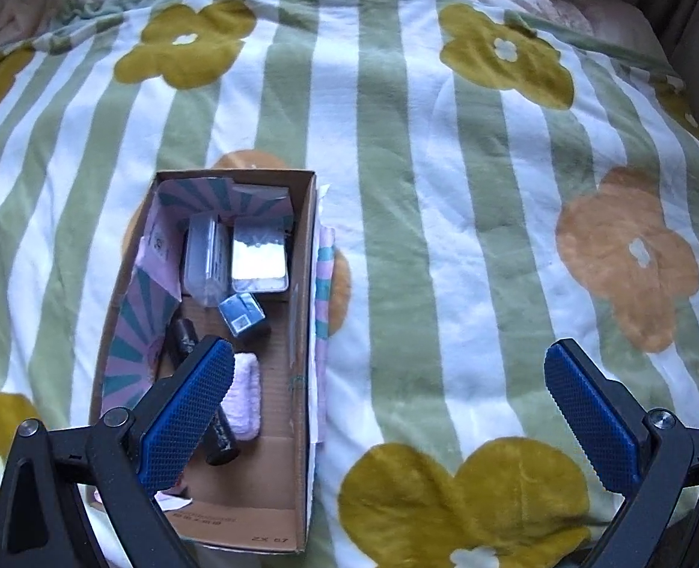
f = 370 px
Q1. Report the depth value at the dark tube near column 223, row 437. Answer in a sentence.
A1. From where the picture was taken, the dark tube near column 223, row 437 is about 0.286m away.

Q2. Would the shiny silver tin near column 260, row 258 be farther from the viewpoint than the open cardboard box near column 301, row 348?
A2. yes

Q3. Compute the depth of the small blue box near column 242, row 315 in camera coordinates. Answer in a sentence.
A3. The small blue box near column 242, row 315 sits 0.342m from the camera.

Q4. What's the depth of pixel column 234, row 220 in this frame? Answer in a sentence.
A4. The picture puts pixel column 234, row 220 at a depth of 0.376m.

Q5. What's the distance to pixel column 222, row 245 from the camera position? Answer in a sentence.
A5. From where the picture was taken, pixel column 222, row 245 is about 0.367m away.

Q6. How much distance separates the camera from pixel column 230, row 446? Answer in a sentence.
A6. The range from the camera to pixel column 230, row 446 is 0.284m.

